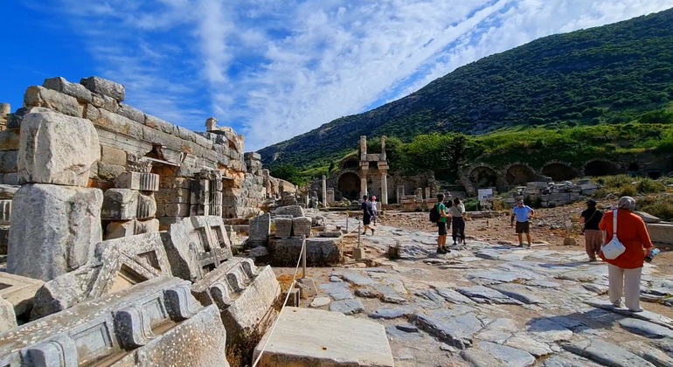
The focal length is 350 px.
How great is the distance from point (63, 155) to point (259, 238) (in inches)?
174

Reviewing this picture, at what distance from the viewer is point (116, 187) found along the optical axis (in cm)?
677

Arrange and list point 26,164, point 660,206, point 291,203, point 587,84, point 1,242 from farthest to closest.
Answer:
point 587,84, point 291,203, point 660,206, point 1,242, point 26,164

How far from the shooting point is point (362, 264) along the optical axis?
7.25 meters

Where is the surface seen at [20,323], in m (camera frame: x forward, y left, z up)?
(2.18, 1.98, -0.88)

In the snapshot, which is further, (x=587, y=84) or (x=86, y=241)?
(x=587, y=84)

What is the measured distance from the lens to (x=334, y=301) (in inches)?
183

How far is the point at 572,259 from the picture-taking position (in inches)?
320

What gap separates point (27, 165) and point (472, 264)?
7602mm

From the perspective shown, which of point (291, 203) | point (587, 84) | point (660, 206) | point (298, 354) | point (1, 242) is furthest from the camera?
point (587, 84)

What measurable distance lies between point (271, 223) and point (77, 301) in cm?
669

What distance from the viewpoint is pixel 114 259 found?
2.73 metres

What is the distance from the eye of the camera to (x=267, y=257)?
736 centimetres

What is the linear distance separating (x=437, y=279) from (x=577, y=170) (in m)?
36.5

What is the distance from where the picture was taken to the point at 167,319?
2207mm

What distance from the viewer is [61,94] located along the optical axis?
20.4 feet

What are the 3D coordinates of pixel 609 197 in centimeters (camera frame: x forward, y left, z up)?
(1722, -1356, -67)

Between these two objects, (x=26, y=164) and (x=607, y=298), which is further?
(x=607, y=298)

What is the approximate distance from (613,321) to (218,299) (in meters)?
4.47

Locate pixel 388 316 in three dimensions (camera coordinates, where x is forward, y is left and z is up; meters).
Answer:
(4.19, -0.63, -1.61)

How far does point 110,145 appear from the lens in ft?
23.8

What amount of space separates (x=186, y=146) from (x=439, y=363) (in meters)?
9.00

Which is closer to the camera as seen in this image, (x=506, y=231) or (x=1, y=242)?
(x=1, y=242)
